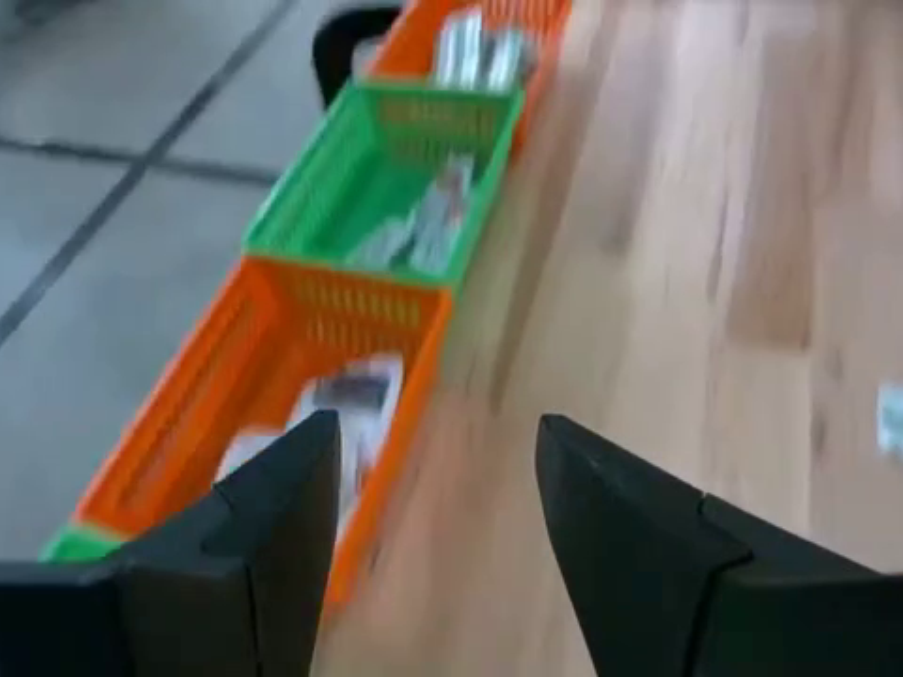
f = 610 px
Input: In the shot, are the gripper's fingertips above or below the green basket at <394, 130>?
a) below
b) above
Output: a
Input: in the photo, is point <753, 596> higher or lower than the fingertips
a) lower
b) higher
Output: a
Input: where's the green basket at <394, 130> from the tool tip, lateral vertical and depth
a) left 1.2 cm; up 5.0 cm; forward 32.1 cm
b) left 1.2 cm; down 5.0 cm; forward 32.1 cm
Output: a
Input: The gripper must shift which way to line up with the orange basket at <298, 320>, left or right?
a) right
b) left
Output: b
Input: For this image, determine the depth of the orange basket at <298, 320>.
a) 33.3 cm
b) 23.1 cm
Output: a
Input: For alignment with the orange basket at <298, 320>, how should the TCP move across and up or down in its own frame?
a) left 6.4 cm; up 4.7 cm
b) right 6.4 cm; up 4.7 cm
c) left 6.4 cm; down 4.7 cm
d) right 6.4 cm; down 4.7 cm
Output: c
